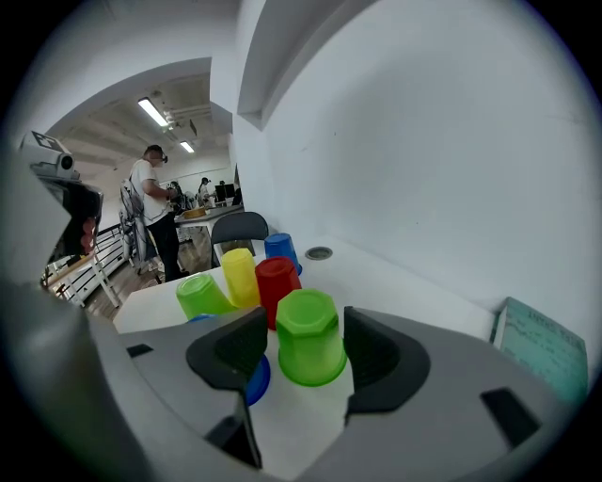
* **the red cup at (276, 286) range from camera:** 0.149m
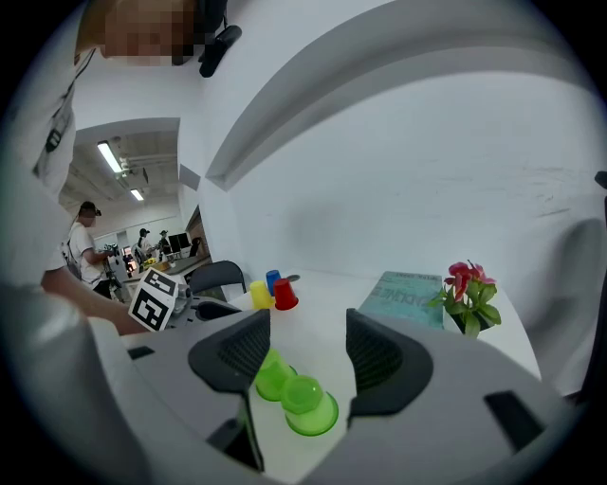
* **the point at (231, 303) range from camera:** 0.468m
